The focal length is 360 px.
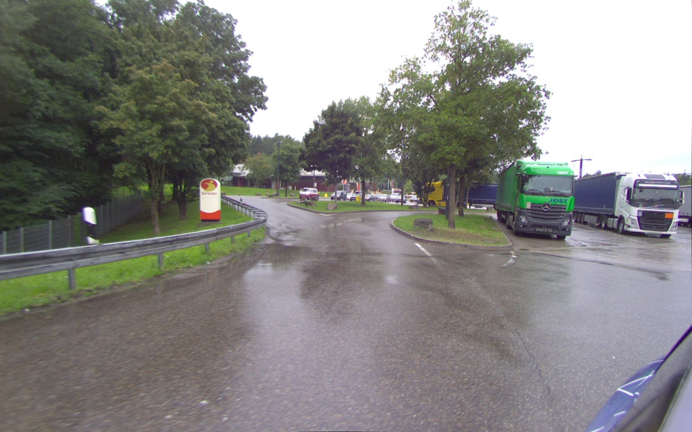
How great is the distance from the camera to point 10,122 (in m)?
17.5

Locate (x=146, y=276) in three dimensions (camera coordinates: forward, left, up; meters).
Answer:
(6.76, 3.68, -1.18)

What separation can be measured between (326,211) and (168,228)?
12187 millimetres

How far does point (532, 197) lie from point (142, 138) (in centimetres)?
1934

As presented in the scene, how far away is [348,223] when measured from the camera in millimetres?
20683

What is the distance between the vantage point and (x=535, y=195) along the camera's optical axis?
1742 cm

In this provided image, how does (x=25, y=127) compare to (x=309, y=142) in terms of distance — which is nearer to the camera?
(x=25, y=127)

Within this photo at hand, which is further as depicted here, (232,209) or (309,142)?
(309,142)

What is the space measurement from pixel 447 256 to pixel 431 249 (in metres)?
1.44

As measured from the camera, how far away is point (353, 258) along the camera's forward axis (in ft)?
31.7

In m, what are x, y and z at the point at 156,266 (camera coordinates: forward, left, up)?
(7.31, 3.78, -1.08)

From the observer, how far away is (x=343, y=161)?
116 ft

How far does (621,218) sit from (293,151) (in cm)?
5177

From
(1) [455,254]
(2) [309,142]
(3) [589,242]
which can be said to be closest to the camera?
(1) [455,254]

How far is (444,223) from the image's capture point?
19387 mm

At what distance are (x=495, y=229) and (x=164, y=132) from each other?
18.1 metres

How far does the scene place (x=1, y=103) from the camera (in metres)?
17.3

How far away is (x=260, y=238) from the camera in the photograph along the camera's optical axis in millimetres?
13315

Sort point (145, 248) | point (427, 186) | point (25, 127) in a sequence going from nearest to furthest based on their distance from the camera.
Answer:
point (145, 248), point (25, 127), point (427, 186)

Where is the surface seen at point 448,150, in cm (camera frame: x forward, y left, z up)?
(1850, -554, 304)

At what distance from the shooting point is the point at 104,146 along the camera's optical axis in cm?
2135

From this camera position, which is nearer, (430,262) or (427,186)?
(430,262)

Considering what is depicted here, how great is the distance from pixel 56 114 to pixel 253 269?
20516mm
